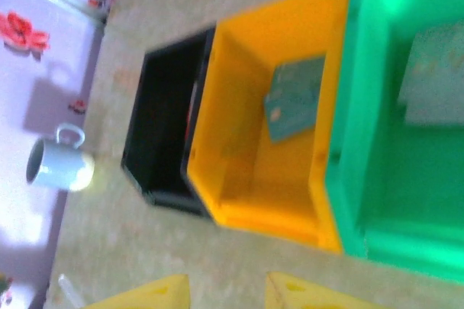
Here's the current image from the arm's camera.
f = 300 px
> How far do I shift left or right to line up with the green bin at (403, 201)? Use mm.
My estimate is 123 mm right.
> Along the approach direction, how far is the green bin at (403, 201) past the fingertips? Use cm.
About 10.7 cm along the axis.
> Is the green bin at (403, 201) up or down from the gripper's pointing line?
You'd move down.
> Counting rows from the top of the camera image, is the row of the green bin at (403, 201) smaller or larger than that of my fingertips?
The row number is smaller for the green bin at (403, 201).
